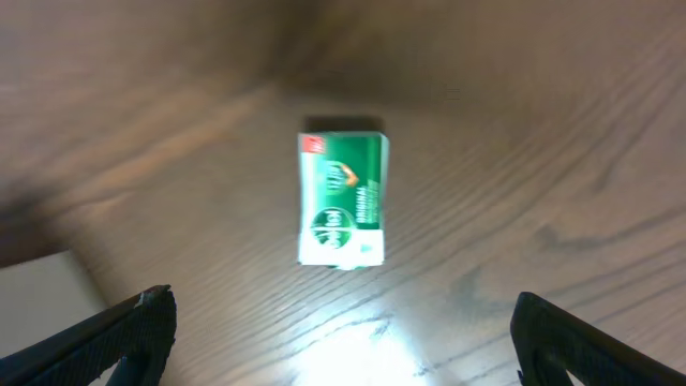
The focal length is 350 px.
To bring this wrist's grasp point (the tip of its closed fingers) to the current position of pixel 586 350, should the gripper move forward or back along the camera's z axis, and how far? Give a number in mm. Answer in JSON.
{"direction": "back", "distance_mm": 29}

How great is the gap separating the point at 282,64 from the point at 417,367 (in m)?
0.244

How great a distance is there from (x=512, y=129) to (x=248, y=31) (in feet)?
0.664

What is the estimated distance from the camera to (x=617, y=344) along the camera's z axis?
0.211 ft

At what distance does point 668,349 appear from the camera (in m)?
0.252

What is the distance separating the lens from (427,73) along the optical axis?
0.247m

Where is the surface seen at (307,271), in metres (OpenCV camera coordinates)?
(-0.024, 0.059, 0.257)

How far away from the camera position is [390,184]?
0.826ft

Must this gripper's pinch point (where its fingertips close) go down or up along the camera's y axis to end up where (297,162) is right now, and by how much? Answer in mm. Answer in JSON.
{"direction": "up", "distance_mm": 56}

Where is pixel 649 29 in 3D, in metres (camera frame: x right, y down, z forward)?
(0.216, -0.113, 0.241)

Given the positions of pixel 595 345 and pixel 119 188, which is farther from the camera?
pixel 119 188

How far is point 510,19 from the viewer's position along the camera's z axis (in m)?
0.243

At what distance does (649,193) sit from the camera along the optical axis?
247 millimetres

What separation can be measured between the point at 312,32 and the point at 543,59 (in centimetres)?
16.5

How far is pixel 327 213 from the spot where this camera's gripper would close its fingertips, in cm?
13.2

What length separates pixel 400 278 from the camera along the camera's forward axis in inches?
10.06

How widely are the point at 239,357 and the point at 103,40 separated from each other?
0.256 metres

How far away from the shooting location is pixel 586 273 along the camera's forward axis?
251 mm

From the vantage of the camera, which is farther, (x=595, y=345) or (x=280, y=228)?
(x=280, y=228)

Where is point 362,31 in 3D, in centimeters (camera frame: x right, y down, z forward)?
(1.6, -11.4, 24.7)

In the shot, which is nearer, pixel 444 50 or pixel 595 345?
pixel 595 345

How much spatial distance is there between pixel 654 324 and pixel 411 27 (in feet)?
0.914

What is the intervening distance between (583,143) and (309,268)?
21.7 centimetres

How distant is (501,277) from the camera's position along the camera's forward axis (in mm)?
253

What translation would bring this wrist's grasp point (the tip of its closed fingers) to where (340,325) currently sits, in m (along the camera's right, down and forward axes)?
(0.001, 0.065, 0.164)
